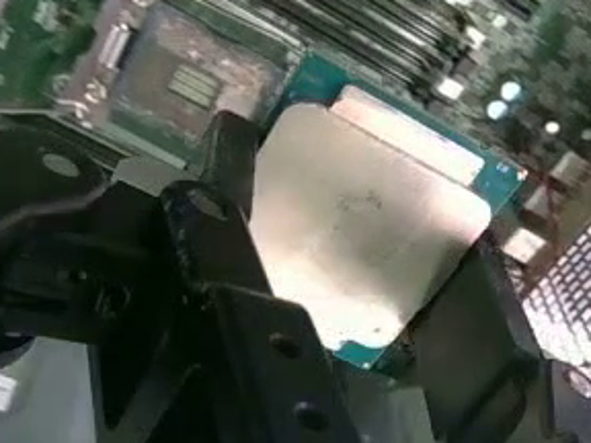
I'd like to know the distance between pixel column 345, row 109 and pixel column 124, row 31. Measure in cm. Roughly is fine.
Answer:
21
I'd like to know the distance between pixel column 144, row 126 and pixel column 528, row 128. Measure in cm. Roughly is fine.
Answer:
17
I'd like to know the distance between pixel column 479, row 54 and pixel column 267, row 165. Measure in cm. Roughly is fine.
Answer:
22
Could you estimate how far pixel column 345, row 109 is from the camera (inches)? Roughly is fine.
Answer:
5
